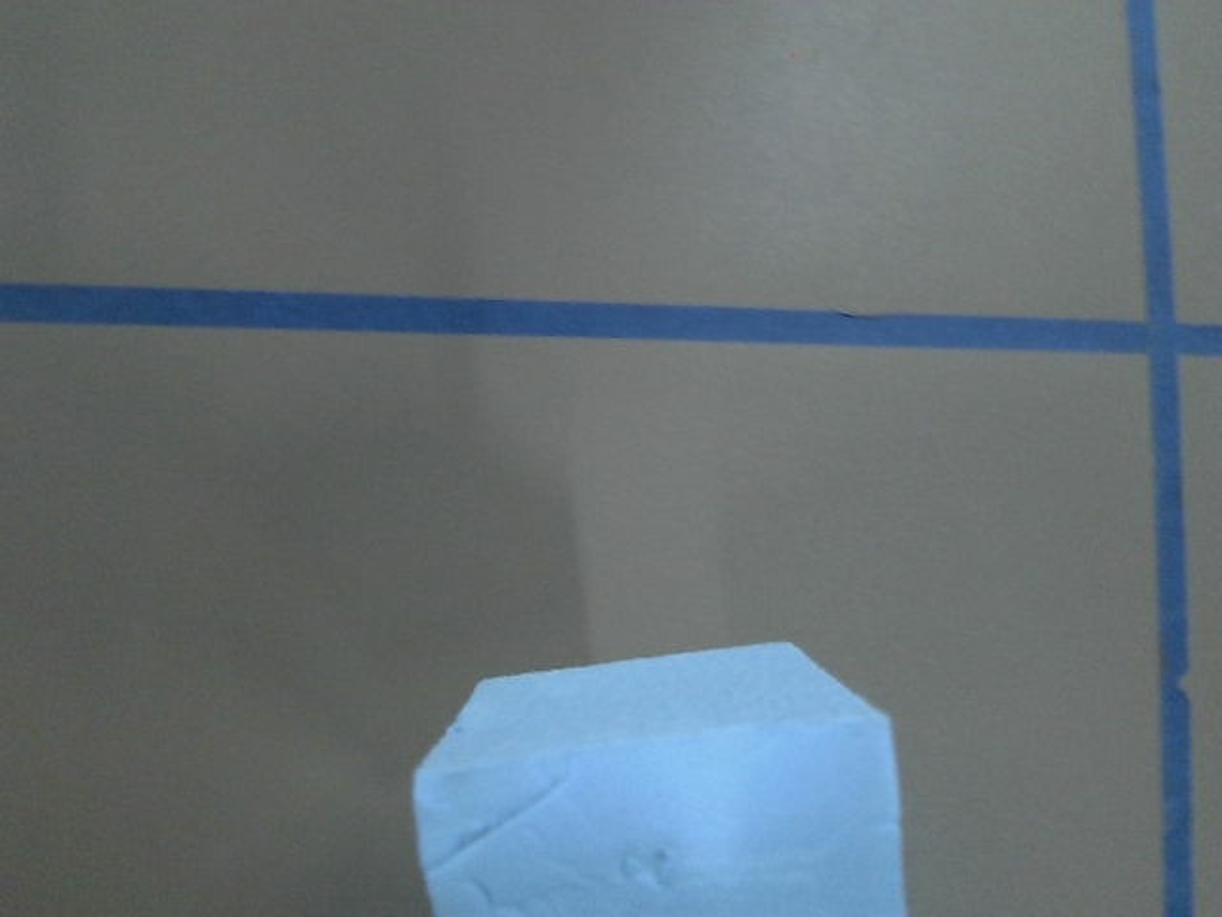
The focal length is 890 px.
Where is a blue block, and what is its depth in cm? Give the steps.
Pixel: (718, 782)
Edges: (415, 780), (896, 780)
Size in pixels = 896 - 415 = 481 px
Real size: about 6.9 cm
Depth = focal length * real size / size in pixels = 890 * 6.9 / 481 = 12.8 cm
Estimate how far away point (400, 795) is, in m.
0.231
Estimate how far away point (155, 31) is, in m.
0.237
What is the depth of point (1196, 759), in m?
0.260
